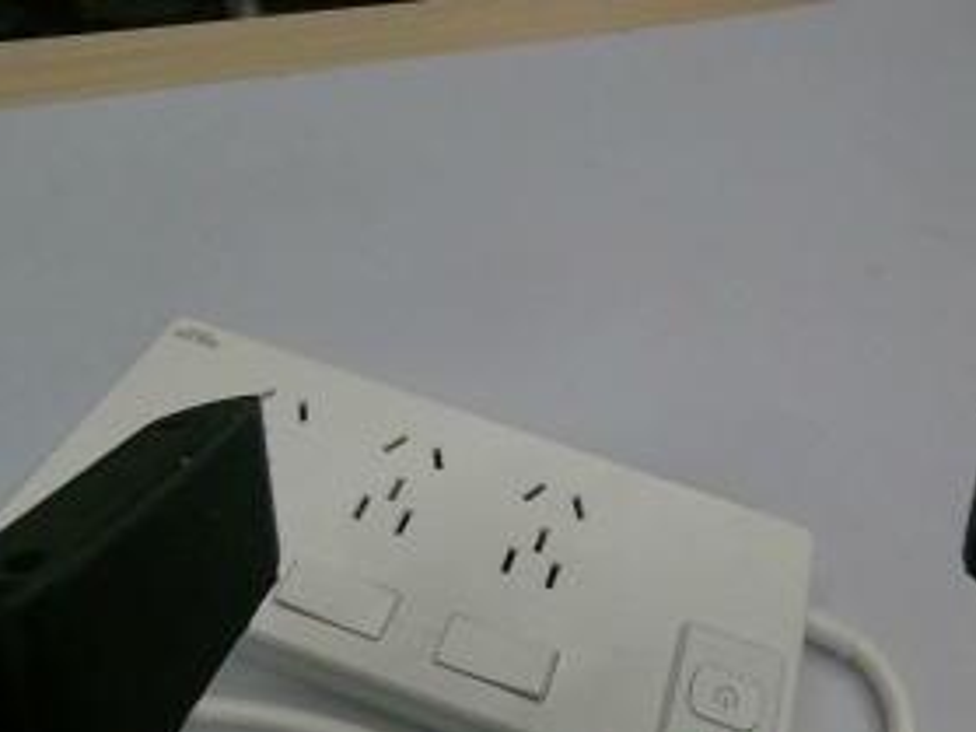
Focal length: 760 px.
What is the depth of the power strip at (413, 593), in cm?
21.5
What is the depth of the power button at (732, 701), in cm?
18.5
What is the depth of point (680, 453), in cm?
26.6
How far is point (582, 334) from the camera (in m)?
0.292
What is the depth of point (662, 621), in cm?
20.2
